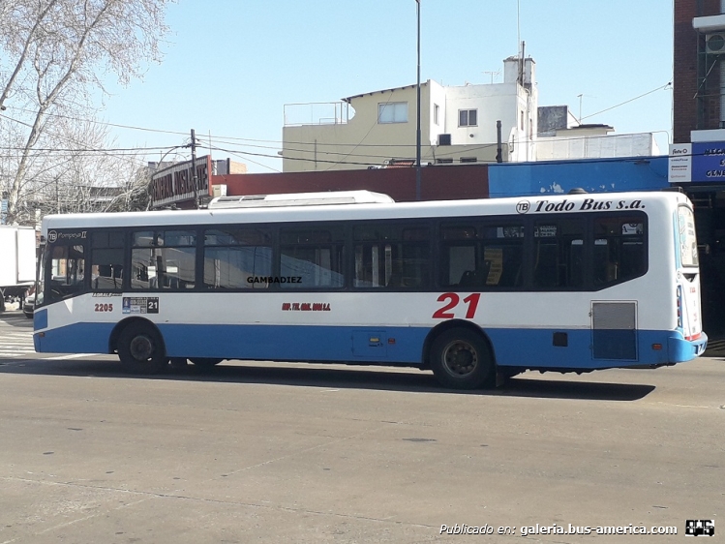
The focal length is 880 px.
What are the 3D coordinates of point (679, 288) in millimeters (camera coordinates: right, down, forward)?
(4440, 237, 12365)

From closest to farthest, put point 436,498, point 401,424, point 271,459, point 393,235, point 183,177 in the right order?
point 436,498, point 271,459, point 401,424, point 393,235, point 183,177

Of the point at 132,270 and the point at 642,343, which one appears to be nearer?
the point at 642,343

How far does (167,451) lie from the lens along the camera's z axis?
9134 mm

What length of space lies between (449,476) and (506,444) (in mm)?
1591

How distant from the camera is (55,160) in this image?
147ft

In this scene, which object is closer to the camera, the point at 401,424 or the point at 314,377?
the point at 401,424

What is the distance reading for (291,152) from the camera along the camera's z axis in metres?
56.3

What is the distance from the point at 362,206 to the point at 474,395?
11.8 feet

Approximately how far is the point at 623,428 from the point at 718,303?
1829cm

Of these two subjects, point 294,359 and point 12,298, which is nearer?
point 294,359

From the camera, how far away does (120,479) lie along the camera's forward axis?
25.9 ft

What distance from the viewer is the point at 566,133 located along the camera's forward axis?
58.6 metres

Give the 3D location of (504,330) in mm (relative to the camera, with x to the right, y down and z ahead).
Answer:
(2129, 876, 13233)

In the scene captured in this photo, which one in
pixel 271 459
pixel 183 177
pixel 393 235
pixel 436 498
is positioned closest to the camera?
pixel 436 498

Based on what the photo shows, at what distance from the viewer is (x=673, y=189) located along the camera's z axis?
2537cm

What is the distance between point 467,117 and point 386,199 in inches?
1671

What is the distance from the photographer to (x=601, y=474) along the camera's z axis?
785cm

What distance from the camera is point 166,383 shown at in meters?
14.9

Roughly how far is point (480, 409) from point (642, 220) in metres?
3.57

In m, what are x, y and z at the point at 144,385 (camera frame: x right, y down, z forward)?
(-3.60, 1.88, 14.62)

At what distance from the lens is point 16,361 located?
18.9 meters

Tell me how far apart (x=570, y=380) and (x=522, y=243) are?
3130mm
